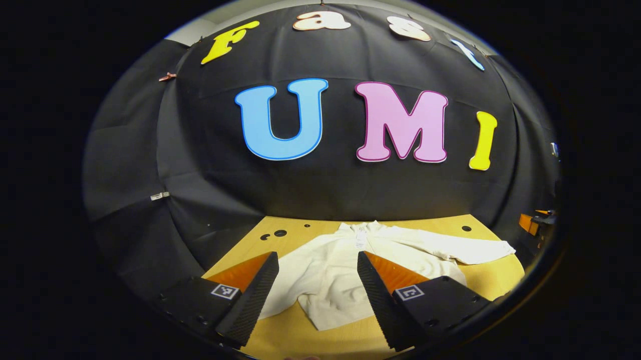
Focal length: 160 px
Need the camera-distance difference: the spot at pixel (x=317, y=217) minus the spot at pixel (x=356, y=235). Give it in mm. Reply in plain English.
Roughly 135 mm farther from the camera.
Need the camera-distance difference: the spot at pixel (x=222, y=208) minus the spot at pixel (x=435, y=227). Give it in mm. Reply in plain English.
Roughly 174 mm farther from the camera.
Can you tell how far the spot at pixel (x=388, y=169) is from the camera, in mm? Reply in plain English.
I'd say 515 mm.
